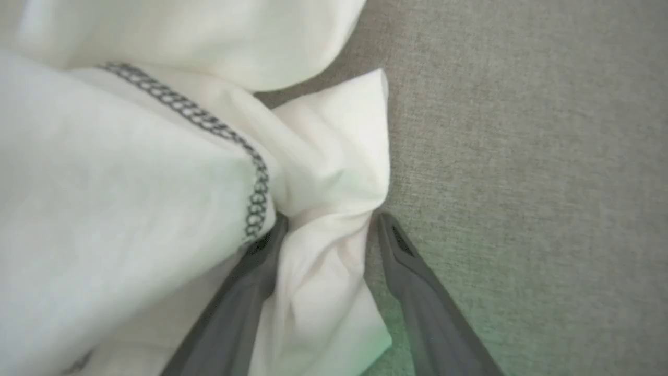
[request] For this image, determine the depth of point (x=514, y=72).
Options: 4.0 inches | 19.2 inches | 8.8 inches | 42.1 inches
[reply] 4.0 inches
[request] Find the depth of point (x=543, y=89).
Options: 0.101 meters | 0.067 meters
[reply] 0.101 meters
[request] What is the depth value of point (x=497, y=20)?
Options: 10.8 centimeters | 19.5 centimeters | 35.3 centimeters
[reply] 10.8 centimeters
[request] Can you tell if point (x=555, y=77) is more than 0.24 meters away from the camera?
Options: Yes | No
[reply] No
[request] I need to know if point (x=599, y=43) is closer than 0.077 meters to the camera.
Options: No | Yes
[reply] No
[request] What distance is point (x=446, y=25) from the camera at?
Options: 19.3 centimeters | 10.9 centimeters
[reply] 10.9 centimeters
